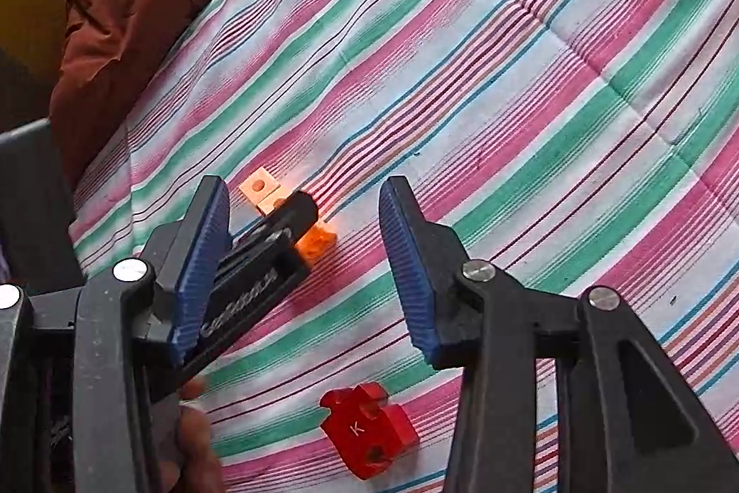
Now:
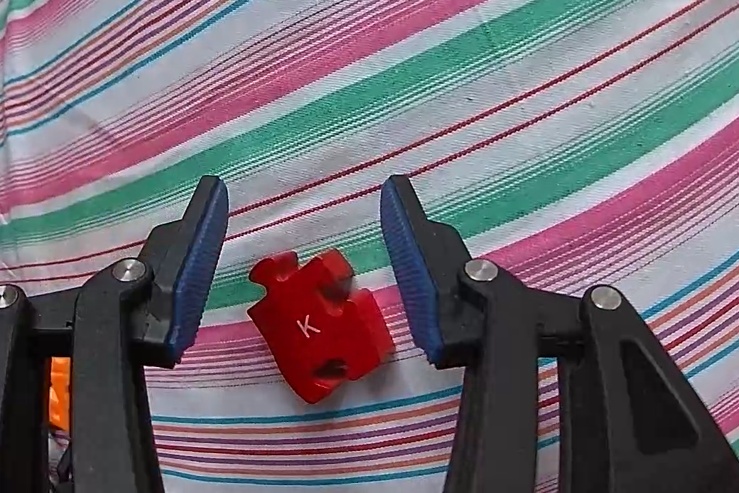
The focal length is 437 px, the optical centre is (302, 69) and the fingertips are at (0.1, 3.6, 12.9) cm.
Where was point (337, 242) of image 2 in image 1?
[375, 378]
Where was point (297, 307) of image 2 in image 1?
[349, 417]
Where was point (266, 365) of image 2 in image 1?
[337, 465]
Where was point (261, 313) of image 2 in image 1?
[328, 425]
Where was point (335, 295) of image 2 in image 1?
[372, 407]
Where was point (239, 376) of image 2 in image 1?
[320, 476]
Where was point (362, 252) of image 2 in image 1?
[391, 382]
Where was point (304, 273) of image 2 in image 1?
[352, 395]
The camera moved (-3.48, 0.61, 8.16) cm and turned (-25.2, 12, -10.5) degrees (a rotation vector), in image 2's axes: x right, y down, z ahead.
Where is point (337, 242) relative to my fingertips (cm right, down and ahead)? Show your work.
Same point in image 1: (375, 378)
Lens distortion: too large to triangulate
Estimated depth ≈ 12.5 cm
Right of the camera ≈ 1.1 cm
Down from the camera ≈ 5.2 cm
From the fingertips = (right, down, depth) − fingertips = (1.1, 5.2, 12.5) − (0.1, 3.6, 12.9) = (1.0, 1.6, -0.4) cm
Would closing now pinch that exact spot? maybe
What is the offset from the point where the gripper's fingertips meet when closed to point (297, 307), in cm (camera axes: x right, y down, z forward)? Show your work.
Same point in image 1: (349, 417)
Lens distortion: too large to triangulate
Estimated depth ≈ 11.0 cm
Right of the camera ≈ -0.1 cm
Down from the camera ≈ 6.7 cm
From the fingertips = (right, down, depth) − fingertips = (-0.1, 6.7, 11.0) − (0.1, 3.6, 12.9) = (-0.2, 3.1, -1.9) cm
Would closing now pinch that exact spot? no
